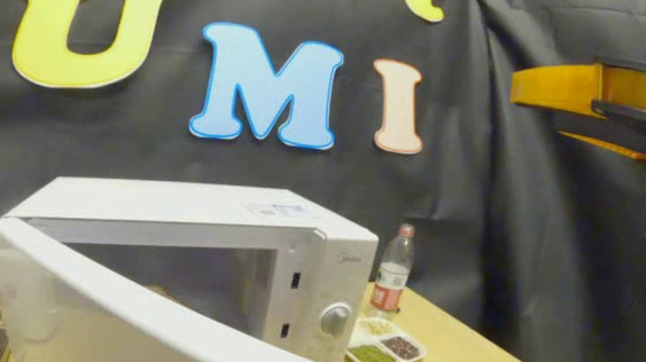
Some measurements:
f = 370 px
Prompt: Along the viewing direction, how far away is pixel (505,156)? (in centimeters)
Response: 106.4cm.

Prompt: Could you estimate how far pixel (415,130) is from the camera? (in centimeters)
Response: 105.2cm.

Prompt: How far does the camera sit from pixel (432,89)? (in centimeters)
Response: 109.4cm.

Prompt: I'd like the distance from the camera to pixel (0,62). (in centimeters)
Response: 48.8cm.

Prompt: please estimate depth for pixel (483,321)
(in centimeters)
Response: 109.3cm.

